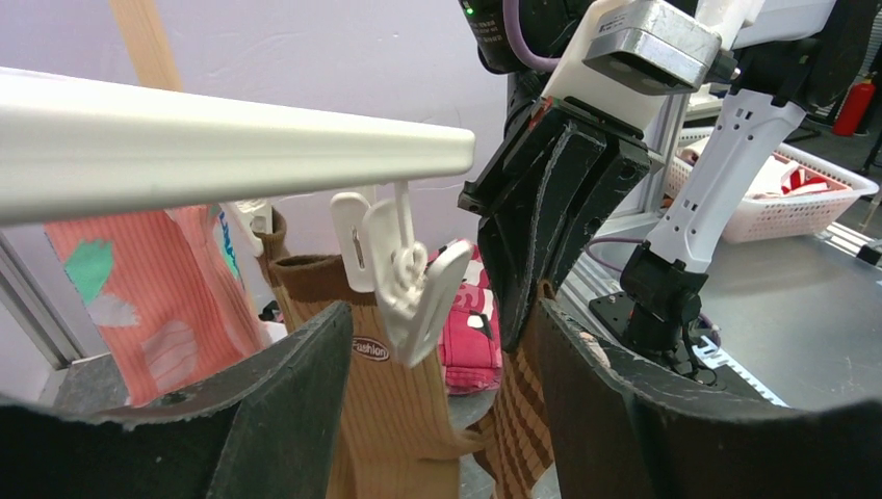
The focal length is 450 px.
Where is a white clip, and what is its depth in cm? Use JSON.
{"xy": [414, 290], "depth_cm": 17.8}
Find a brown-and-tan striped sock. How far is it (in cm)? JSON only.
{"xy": [516, 457], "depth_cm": 25.5}
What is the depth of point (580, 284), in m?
0.73
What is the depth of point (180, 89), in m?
0.34
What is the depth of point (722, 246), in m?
0.79
